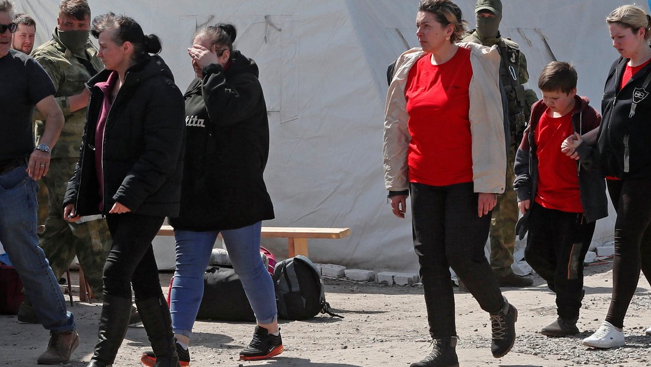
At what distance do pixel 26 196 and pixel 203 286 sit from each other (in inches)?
57.6

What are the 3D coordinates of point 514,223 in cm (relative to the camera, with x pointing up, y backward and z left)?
(-29, -1886, -138)

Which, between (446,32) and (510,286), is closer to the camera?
(446,32)

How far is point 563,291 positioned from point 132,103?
138 inches

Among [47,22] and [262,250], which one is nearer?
[262,250]

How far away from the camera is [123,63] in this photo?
38.0 ft

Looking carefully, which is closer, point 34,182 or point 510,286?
point 34,182

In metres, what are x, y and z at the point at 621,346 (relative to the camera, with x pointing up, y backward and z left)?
(-0.84, -13.33, -1.52)

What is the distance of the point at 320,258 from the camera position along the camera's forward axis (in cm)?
2031

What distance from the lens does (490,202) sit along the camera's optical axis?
1174cm

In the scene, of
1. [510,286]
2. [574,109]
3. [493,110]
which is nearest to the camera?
[493,110]

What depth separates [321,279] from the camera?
17.5 meters

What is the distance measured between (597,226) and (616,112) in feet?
31.8

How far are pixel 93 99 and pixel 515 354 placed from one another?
8.91 ft

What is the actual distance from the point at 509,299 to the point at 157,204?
256 inches

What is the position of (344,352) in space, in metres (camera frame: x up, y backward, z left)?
(-0.90, -13.88, -0.10)

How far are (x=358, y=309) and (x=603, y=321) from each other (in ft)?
11.0

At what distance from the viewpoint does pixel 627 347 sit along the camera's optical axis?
13.4 metres

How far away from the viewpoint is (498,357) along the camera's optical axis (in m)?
12.7

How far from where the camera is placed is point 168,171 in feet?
37.2

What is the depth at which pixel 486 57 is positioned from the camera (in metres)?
11.9

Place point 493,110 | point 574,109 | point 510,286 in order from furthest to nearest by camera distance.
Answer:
point 510,286 → point 574,109 → point 493,110

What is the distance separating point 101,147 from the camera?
1172 centimetres
